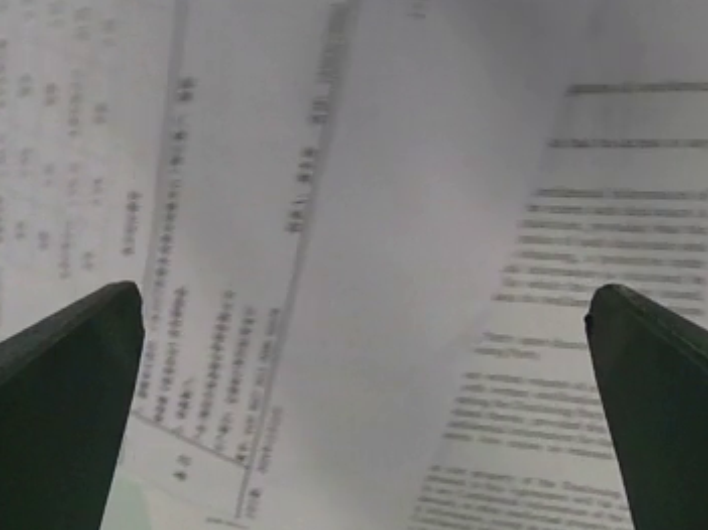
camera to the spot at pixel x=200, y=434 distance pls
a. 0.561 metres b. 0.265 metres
b
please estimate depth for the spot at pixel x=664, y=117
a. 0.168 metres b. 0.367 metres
a
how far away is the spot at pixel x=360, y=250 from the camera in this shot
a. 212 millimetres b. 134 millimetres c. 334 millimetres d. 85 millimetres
a
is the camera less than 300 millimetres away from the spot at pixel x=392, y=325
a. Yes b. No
a
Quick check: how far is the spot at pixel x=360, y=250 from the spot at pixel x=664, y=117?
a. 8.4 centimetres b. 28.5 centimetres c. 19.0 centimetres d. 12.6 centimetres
a
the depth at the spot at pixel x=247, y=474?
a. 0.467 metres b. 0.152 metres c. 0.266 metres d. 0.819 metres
c
